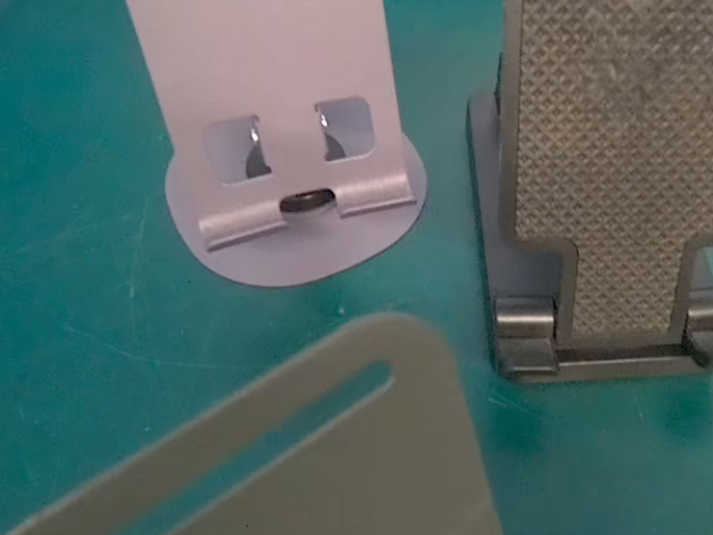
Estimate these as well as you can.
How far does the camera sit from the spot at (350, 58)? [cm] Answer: ~19 cm.
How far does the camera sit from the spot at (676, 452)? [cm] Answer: ~17 cm.
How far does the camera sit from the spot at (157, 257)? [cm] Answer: ~23 cm.
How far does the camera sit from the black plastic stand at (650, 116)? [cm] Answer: ~15 cm.
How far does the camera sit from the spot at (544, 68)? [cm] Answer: ~15 cm.
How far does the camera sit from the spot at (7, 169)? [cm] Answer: ~26 cm.
